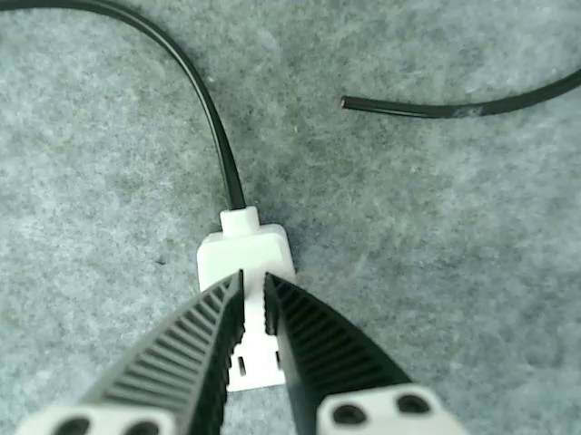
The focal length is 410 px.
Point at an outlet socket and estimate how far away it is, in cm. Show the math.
Pixel: (247, 250)
Edges: (236, 210), (264, 386)
Size in the image = sqrt((264 - 236)^2 + (386 - 210)^2) = 178 px
True size: about 5.5 cm
Depth = focal length * true size / size in the image = 410 * 5.5 / 178 = 12.7 cm
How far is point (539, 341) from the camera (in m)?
0.131
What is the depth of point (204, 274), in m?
0.121
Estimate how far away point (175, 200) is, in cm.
12.4
